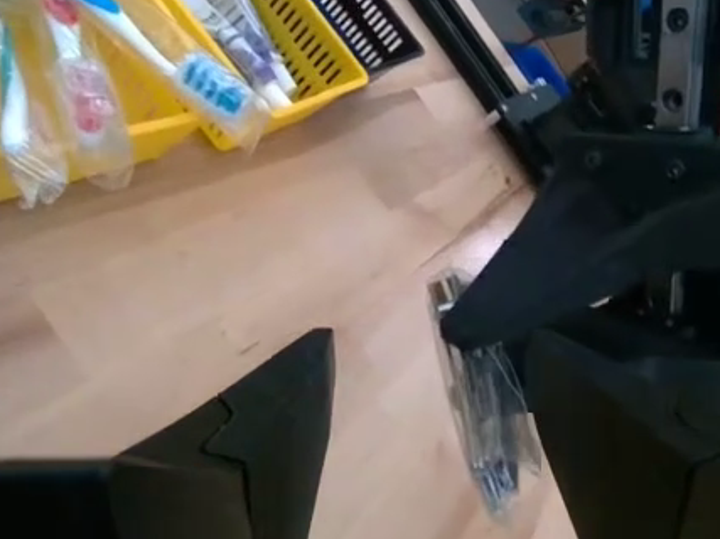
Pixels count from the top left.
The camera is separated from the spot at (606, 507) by 3.0 in.
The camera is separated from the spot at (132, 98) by 10.3 in.
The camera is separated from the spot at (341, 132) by 16.4 in.
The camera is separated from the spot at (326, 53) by 14.5 in.
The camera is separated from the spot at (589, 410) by 3.1 in.
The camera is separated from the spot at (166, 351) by 10.0 in.
